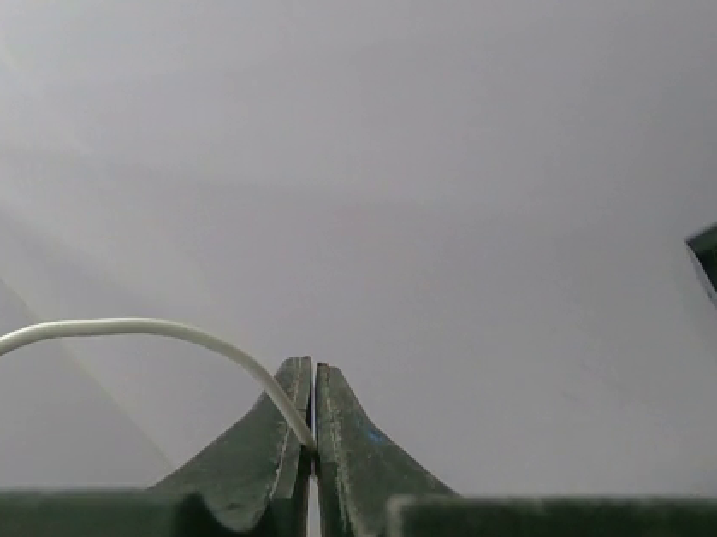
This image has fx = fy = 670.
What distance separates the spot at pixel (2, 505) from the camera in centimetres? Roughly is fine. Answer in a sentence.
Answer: Relative to the camera, the spot at pixel (2, 505) sits at a depth of 3 cm.
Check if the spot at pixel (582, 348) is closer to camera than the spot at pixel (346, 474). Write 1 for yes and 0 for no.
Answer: 0
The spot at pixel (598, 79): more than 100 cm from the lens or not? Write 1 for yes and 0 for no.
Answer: 0
